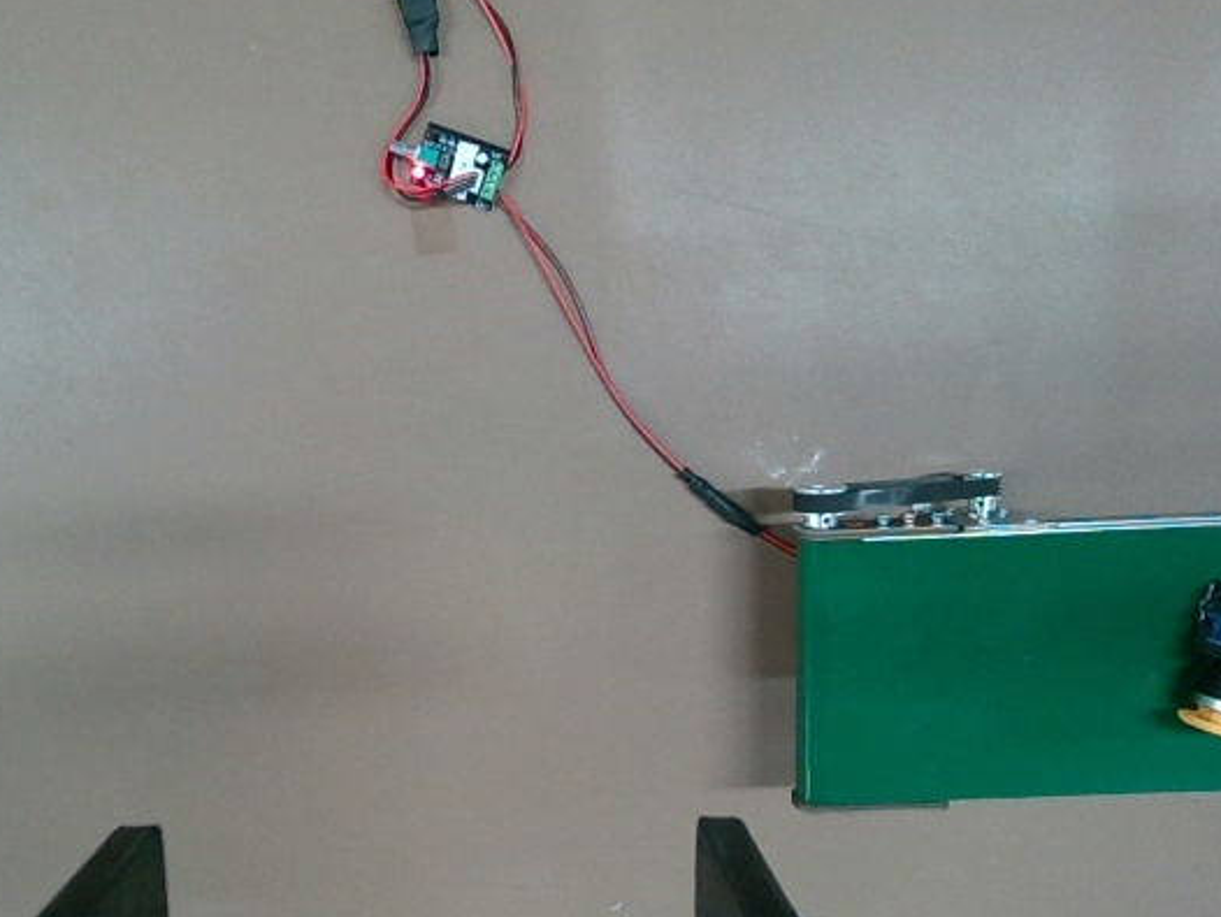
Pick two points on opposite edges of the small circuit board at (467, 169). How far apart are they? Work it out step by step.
Real span ≈ 5.0 cm
Opposite edges: (416, 149), (500, 182)
Span in the image = √((500 − 416)² + (182 − 149)²) = 90 px
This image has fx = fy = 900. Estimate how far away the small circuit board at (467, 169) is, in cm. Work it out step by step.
Depth = focal length × real span ÷ span in the image = 900 × 5.0 ÷ 90 = 50.0 cm
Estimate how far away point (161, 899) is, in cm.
15.0
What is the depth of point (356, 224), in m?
0.516
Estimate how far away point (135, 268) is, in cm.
52.2
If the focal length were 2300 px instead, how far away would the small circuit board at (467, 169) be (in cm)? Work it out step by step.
Depth = focal length × real span ÷ span in the image = 2300 × 5.0 ÷ 90 = 127.8 cm
